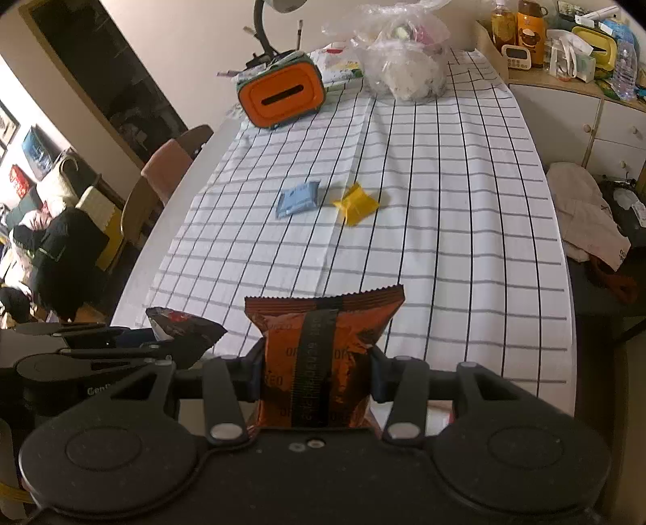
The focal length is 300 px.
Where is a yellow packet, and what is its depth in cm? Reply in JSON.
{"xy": [357, 204], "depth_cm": 42.9}
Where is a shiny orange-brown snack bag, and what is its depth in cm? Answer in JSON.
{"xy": [323, 355], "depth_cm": 10.9}
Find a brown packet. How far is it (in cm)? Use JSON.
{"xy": [182, 323], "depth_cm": 20.6}
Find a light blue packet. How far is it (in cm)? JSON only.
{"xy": [297, 199], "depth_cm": 48.0}
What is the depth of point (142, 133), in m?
2.69
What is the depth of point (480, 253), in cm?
34.7
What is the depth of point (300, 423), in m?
0.10
